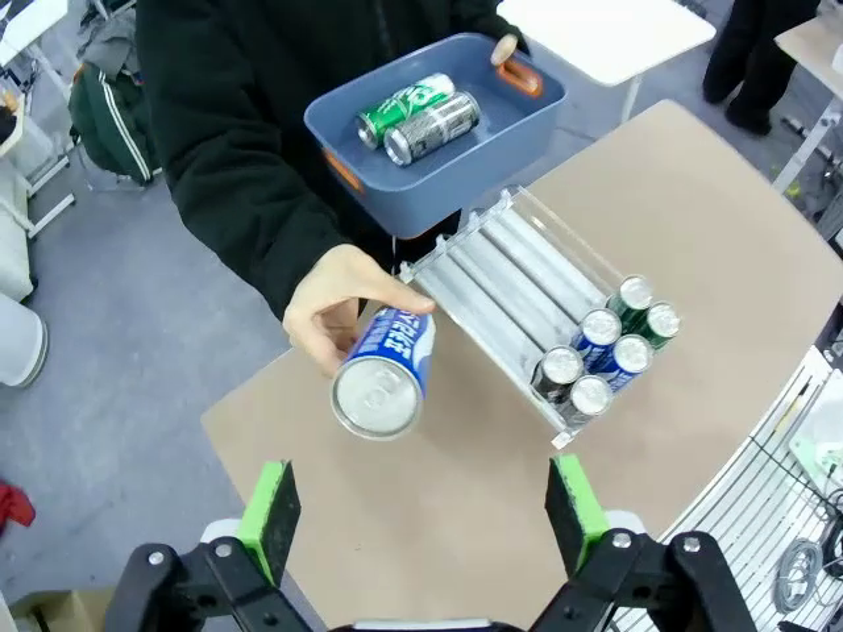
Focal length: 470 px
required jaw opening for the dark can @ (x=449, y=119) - 47 mm
